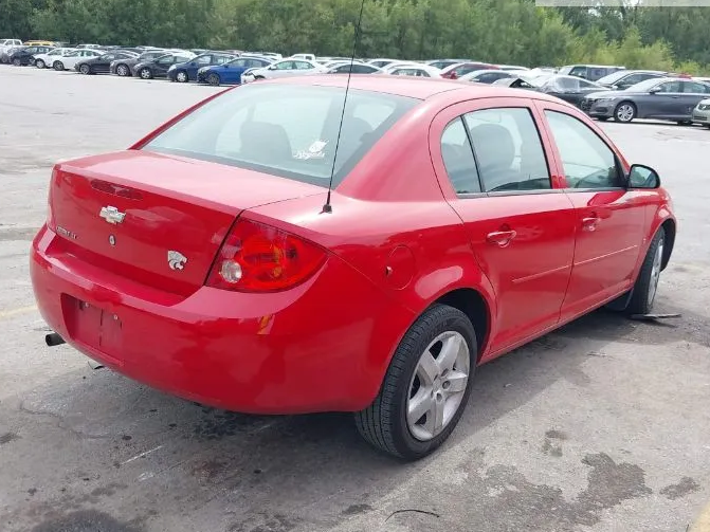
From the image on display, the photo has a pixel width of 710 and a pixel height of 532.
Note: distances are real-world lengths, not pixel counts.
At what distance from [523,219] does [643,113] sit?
76.4 feet

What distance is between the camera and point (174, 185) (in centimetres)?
310

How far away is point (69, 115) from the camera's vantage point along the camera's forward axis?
18615mm

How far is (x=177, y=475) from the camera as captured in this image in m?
3.22

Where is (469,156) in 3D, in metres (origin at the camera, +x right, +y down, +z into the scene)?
(0.54, -0.52, 3.74)

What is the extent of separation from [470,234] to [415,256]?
402 millimetres

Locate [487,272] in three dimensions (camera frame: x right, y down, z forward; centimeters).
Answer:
(60, 3, 362)

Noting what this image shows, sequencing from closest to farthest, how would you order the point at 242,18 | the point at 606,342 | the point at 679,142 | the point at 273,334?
the point at 273,334 < the point at 606,342 < the point at 679,142 < the point at 242,18

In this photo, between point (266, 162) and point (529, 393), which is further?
point (529, 393)

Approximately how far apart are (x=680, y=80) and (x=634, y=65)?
29.3 metres

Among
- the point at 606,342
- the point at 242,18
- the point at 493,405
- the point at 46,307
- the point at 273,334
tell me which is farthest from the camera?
the point at 242,18

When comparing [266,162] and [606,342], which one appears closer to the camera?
[266,162]

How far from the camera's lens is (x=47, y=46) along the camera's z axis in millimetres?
50776

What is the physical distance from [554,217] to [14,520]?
112 inches

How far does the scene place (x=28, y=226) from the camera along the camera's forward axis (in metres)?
7.27

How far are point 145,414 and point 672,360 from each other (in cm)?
318

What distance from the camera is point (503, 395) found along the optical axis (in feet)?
13.9

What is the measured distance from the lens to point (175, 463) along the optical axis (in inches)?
130

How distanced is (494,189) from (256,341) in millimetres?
1573

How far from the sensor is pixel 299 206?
2.97 metres

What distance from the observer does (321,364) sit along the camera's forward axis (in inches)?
114

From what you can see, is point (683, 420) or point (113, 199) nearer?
point (113, 199)

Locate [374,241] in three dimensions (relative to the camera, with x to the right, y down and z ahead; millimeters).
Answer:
(72, -93, 3016)
